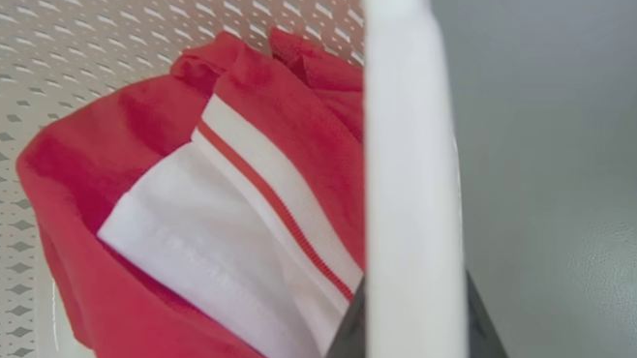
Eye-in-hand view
**Depth reading at the surface at 250,253? Tell me briefly.**
Relative to the camera, the surface at 250,253 sits at a depth of 6.2in.

**Depth reading at the surface at 89,247? Tell me briefly.**
Relative to the camera, the surface at 89,247 sits at a depth of 6.4in.

**Depth reading at the surface at 220,189? Tell me briefly.**
Relative to the camera, the surface at 220,189 sits at a depth of 6.5in.

**Depth reading at the surface at 150,355? Tell me briefly.**
Relative to the camera, the surface at 150,355 sits at a depth of 5.5in.

**Depth reading at the surface at 202,273? Tell me briefly.**
Relative to the camera, the surface at 202,273 sits at a depth of 6.0in.

